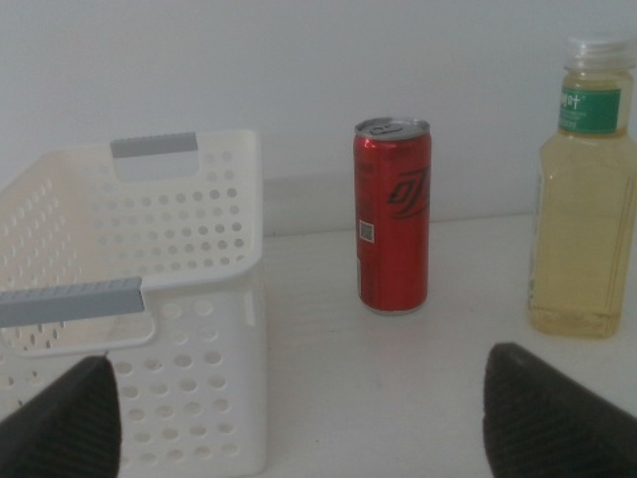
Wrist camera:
Q: left or right to line up w/ the bottle?
A: right
Q: how far sideways is the red can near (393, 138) from the tool tip
(Unit: inches) Positive means right.
A: 2.8
